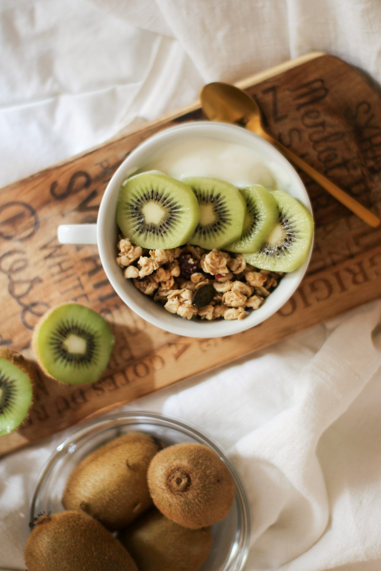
Taking depth into account, the point at (286, 323) and the white ceramic mug at (111, 230) are 13 centimetres apart.
The depth at the whole kiwi fruit at (114, 481) is 43 centimetres.
Measured point to point, the whole kiwi fruit at (114, 481) and the mug rim at (177, 319) are 11 centimetres apart.
The depth of the breakfast bowl of granola at (202, 229) is 41 centimetres.
The depth at the white ceramic mug at (111, 230) is 40 centimetres.
The Euclidean distance from the point at (345, 201) to the breakfast bowl of granola at (202, 229) measures 10 centimetres.
The depth of the mug rim at (177, 319) is 41 centimetres.
